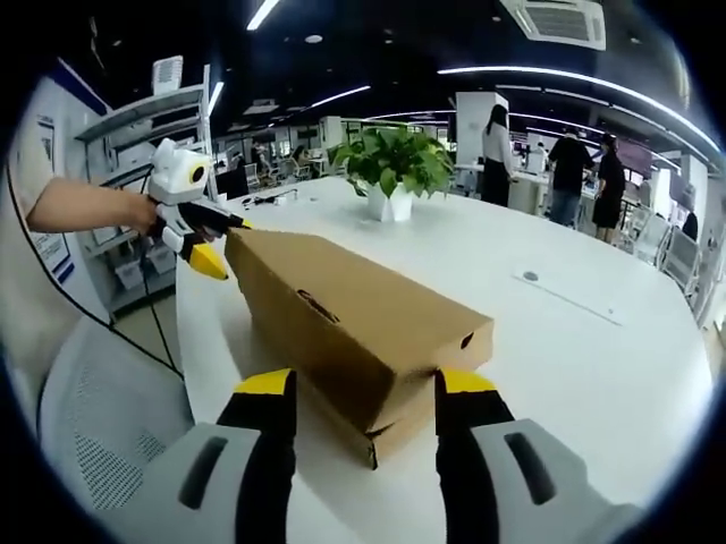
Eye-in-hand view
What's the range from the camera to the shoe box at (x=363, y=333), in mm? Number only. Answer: 121
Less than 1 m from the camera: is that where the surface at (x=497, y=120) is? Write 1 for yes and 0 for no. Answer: 0
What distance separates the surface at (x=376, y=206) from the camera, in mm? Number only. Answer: 733
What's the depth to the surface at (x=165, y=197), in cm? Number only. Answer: 20.4
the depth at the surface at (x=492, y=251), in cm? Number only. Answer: 52.9
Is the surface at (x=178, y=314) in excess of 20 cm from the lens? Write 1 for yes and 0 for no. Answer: 1
